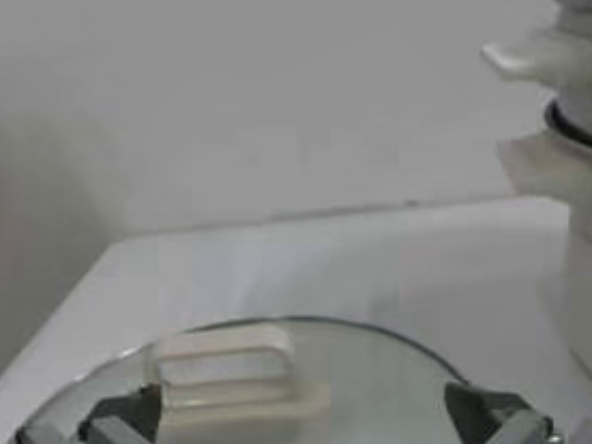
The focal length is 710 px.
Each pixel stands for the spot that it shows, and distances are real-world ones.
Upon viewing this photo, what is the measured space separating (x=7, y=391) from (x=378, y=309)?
0.905ft

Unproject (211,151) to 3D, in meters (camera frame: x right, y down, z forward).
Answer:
(-0.089, -0.073, 0.730)

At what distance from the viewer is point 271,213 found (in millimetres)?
748

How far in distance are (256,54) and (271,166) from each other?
114mm

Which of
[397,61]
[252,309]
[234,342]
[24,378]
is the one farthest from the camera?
[397,61]

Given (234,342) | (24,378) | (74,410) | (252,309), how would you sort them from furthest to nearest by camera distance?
(252,309) → (24,378) → (74,410) → (234,342)

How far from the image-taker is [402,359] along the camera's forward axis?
1.518ft

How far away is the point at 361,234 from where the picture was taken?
0.678 m

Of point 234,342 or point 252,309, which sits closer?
point 234,342

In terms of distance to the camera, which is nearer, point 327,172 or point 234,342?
point 234,342

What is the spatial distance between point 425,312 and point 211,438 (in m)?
0.197

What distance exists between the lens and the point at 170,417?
1.280 feet

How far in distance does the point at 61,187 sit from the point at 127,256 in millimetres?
118

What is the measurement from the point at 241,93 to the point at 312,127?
79mm

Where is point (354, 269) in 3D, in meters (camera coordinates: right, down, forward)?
(0.050, 0.041, 0.611)

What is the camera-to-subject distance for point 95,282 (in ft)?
2.149

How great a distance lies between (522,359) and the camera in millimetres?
447

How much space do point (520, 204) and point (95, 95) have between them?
0.440m

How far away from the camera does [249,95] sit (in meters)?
0.709

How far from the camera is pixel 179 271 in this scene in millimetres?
656

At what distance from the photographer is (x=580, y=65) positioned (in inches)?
13.46

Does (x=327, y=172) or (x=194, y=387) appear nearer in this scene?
(x=194, y=387)

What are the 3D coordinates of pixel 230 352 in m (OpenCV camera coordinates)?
(-0.035, 0.070, 0.374)
